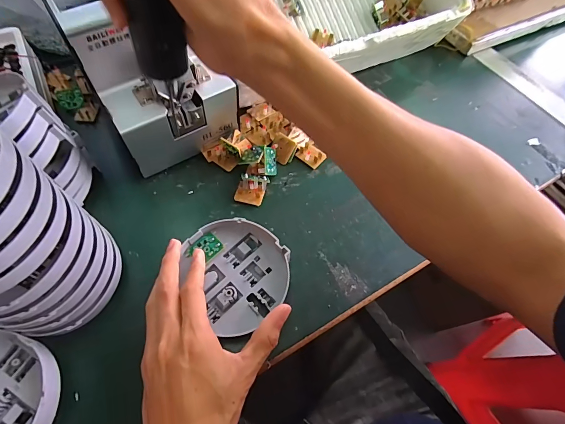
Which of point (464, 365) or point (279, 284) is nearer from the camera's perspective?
point (279, 284)

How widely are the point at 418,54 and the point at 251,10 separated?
0.40m

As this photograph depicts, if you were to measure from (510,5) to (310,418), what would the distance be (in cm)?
67.3

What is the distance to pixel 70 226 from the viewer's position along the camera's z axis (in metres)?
0.23

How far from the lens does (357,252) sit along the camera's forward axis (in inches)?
13.18

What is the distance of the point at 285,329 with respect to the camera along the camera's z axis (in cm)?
29.2

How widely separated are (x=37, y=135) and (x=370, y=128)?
26.6 cm

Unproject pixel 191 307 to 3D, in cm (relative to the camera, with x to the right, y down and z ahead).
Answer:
(-7.2, 7.5, 25.2)

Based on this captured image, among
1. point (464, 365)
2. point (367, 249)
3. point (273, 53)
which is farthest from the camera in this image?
point (464, 365)

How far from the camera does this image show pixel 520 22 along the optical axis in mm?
496

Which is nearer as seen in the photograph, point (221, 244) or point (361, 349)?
point (221, 244)

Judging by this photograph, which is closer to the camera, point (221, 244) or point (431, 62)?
point (221, 244)

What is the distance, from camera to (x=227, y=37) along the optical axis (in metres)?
0.17

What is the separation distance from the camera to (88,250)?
0.814ft

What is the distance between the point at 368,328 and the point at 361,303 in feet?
0.80

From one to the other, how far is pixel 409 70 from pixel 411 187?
33.3cm

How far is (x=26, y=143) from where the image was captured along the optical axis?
9.88 inches

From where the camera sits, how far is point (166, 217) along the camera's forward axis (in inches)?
13.23

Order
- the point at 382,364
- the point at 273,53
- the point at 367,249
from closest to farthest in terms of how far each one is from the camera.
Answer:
1. the point at 273,53
2. the point at 367,249
3. the point at 382,364

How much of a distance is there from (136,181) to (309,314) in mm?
233

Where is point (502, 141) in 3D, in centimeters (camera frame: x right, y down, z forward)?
(27.2, -8.8, 42.1)

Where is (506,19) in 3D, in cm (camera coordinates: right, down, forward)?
(32.5, -28.1, 49.3)

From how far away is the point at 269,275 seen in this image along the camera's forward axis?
0.30 m
